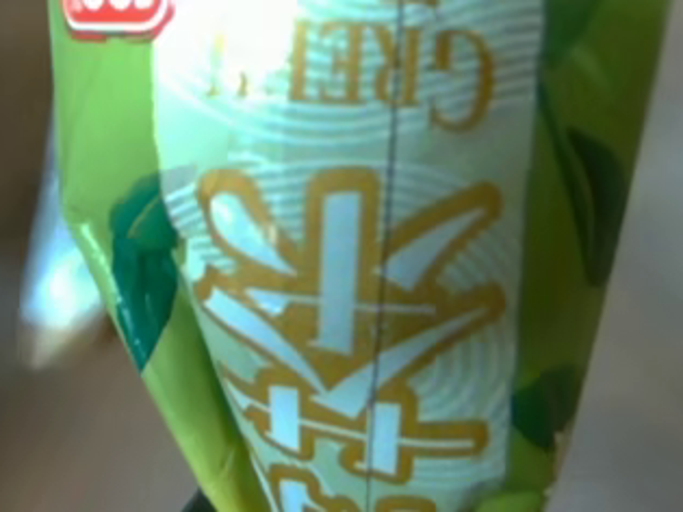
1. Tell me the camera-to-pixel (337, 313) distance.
0.062 metres
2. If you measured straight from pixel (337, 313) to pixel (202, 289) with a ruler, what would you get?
0.013 metres
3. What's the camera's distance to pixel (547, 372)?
0.066 metres
